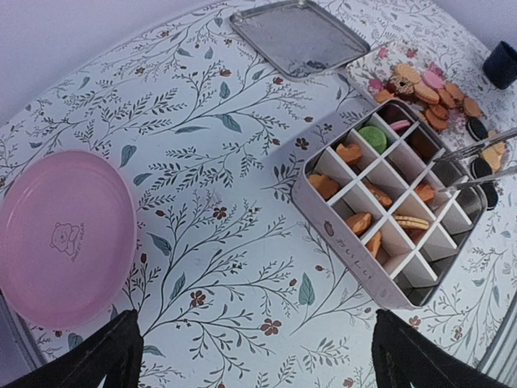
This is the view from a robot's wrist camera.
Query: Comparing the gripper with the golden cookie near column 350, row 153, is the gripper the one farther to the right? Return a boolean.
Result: false
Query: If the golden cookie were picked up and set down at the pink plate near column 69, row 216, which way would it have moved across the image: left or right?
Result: left
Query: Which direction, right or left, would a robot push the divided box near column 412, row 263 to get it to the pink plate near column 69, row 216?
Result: left
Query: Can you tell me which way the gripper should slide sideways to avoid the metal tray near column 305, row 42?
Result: left
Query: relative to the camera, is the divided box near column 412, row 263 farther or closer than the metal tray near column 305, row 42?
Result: closer
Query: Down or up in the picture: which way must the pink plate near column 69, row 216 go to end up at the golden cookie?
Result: up
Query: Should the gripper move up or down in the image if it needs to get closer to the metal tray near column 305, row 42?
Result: up
